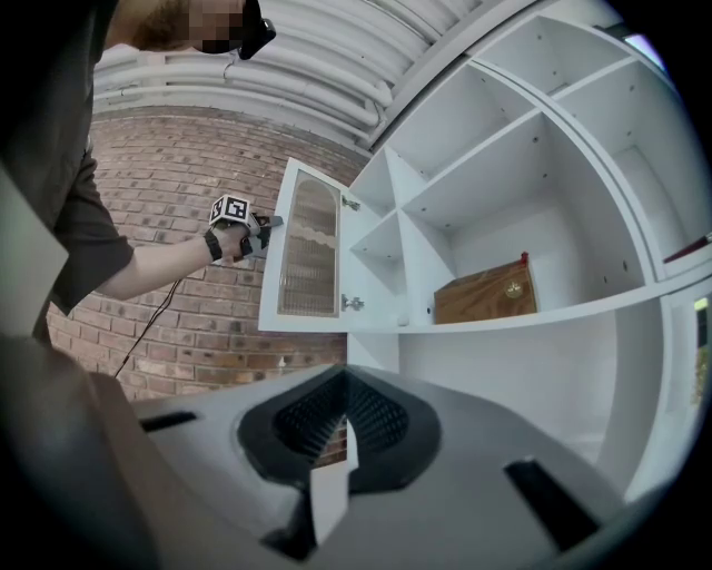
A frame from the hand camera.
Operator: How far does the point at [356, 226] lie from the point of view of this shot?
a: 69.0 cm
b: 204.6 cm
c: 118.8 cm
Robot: a
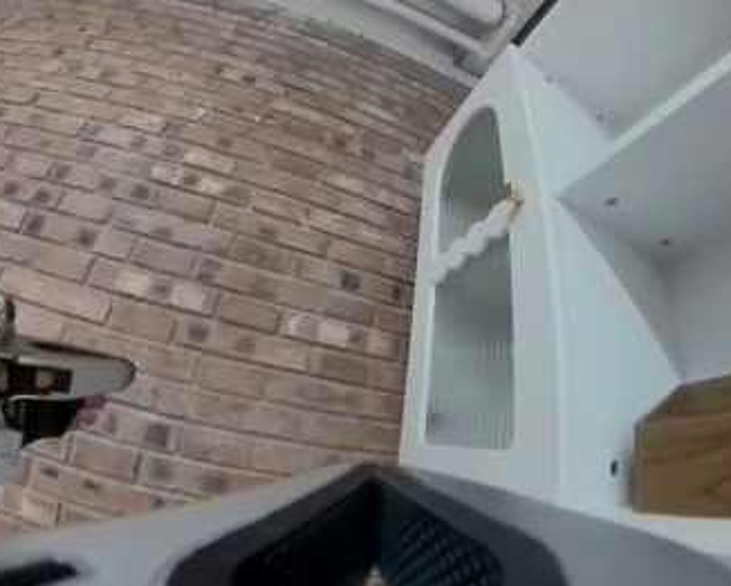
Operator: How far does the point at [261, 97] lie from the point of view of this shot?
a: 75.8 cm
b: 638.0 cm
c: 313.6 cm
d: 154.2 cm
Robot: a
